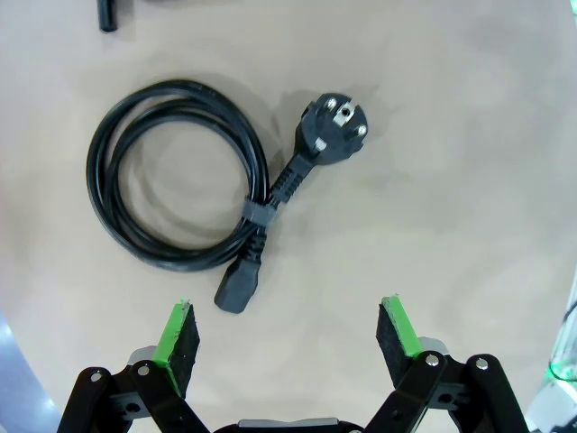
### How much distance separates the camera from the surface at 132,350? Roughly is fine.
about 25cm

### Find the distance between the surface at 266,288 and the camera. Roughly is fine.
about 23cm

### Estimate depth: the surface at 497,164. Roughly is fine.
about 20cm

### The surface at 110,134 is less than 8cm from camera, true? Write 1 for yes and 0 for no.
0

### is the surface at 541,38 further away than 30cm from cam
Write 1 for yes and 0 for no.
0

